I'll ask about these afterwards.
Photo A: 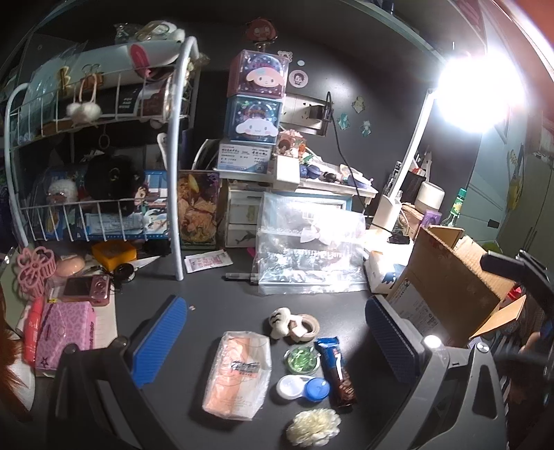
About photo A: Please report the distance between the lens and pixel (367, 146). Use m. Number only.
0.555
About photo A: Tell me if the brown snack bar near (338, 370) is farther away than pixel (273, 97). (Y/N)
N
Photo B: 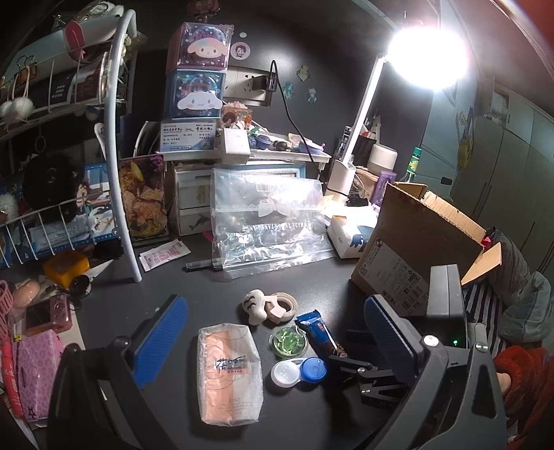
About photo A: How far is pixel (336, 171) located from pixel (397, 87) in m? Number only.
0.395
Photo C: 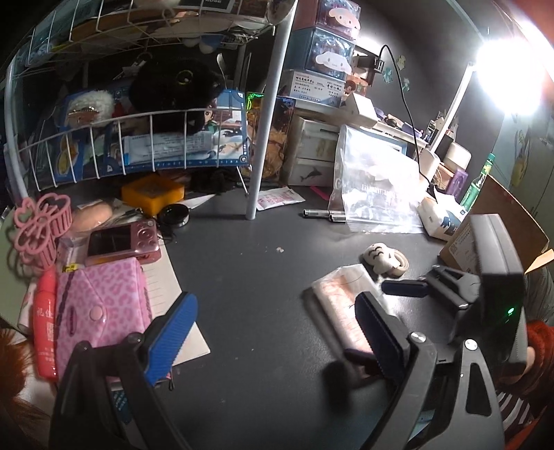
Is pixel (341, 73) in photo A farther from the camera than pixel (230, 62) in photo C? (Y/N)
Y
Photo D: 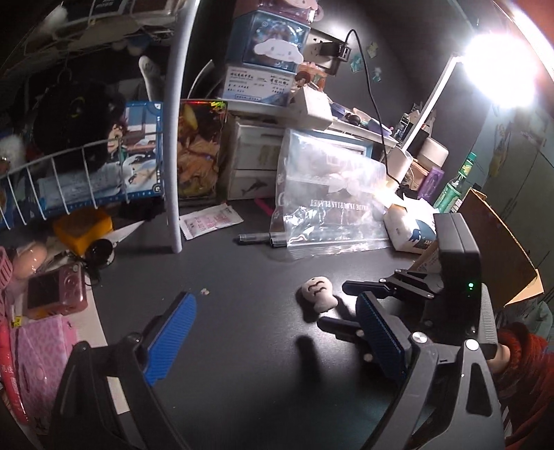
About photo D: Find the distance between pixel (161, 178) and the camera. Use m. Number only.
0.189
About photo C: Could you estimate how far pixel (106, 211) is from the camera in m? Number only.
0.203
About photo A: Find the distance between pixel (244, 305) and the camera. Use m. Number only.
0.309
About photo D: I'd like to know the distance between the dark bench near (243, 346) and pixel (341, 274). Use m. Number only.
0.163
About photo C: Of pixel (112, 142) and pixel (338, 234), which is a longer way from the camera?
pixel (338, 234)
